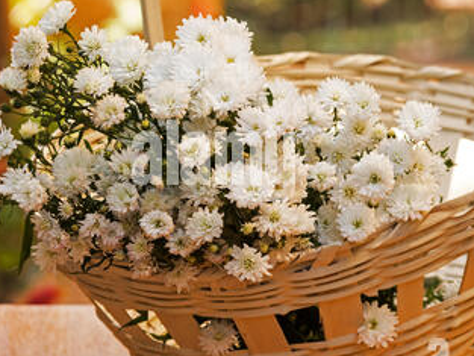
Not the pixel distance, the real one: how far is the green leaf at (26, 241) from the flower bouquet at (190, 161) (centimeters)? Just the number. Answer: 16.3
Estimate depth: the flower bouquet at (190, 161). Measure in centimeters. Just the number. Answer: 69.3
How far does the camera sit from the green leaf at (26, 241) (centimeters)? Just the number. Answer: 80.6
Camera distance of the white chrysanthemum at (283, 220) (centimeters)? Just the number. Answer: 70.5
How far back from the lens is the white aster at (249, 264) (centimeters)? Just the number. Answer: 71.5
